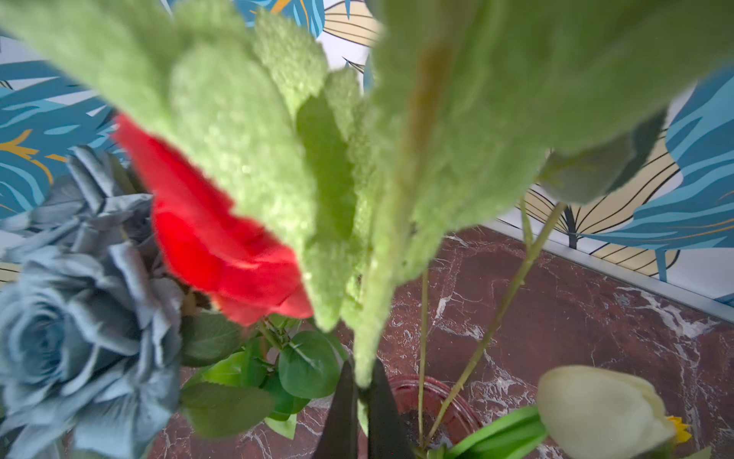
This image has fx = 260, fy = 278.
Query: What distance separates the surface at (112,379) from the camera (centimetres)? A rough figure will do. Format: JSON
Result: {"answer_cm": 10}
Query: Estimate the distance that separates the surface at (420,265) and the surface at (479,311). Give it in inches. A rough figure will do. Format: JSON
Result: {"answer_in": 15}
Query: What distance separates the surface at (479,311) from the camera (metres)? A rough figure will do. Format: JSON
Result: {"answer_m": 0.41}
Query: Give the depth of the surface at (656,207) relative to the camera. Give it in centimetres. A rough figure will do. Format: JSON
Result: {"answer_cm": 32}
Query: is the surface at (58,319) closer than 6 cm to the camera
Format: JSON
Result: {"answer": false}
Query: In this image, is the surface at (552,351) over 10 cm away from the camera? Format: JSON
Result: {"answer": true}
